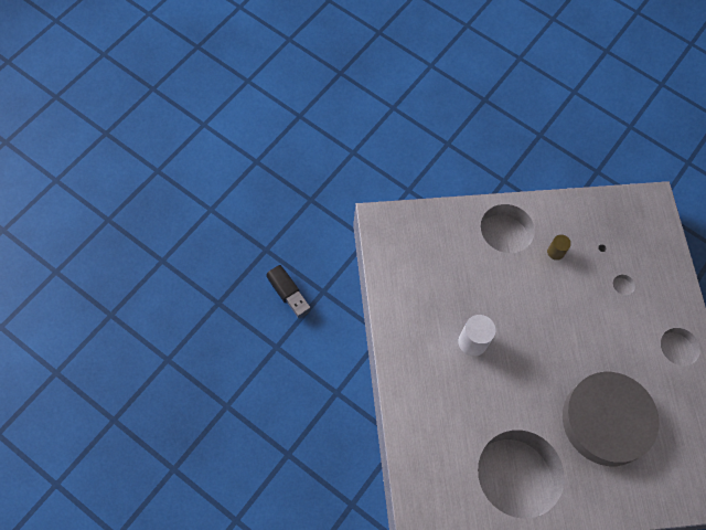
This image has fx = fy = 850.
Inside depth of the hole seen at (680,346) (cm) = 0.7
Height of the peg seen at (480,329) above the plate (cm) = 2.1
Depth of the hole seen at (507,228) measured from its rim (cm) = 1.3
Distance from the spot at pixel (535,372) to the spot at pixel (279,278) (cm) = 14.6
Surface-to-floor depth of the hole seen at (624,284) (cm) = 0.4
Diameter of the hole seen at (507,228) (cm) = 3.0
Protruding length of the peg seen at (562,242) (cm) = 1.2
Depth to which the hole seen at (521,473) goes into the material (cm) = 2.2
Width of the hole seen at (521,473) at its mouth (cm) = 4.3
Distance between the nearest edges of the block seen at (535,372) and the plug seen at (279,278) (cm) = 3.0
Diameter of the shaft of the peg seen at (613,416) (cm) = 4.5
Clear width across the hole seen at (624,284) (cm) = 1.2
